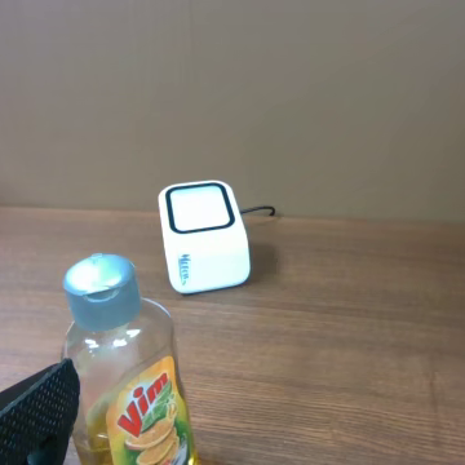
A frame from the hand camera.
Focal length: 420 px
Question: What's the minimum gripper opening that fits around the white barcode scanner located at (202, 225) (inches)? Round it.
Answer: Roughly 3 inches.

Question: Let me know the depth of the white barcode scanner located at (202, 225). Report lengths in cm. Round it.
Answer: Roughly 46 centimetres.

